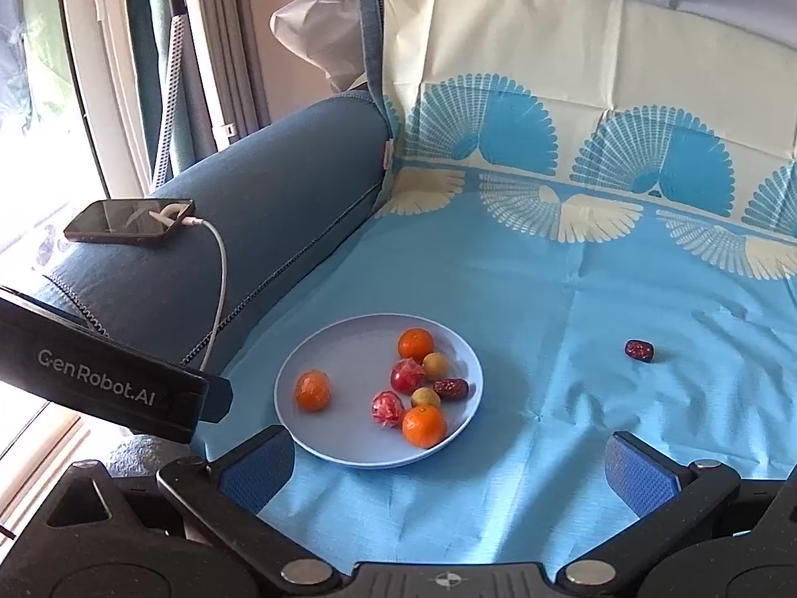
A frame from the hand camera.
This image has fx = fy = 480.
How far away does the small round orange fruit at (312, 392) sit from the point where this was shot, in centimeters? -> 43.5 cm.
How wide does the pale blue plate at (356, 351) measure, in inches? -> Something like 7.9 in.
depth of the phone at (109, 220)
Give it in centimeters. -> Approximately 43.1 cm.
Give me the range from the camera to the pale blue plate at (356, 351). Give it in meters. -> Its depth is about 0.506 m.
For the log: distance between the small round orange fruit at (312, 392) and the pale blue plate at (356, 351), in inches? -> About 3.3 in apart.
